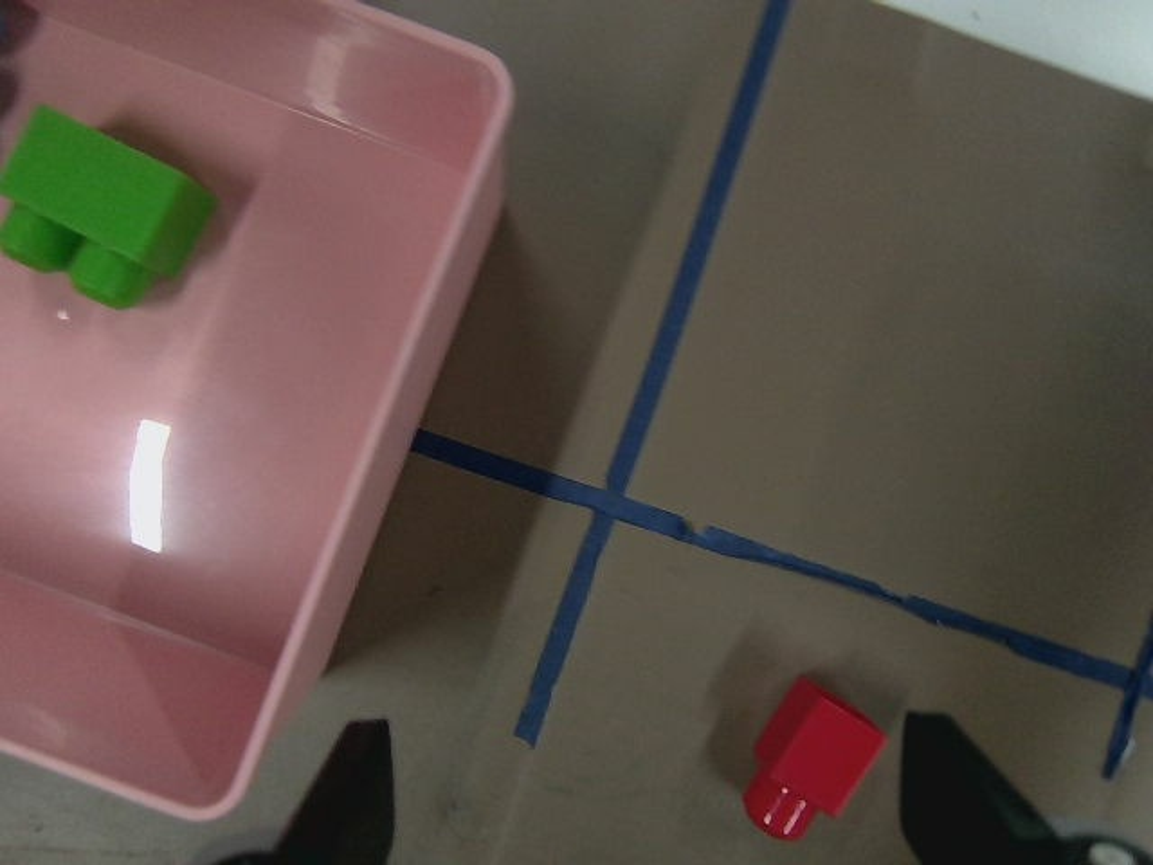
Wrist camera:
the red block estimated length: 0.059 metres
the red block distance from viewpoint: 0.318 metres
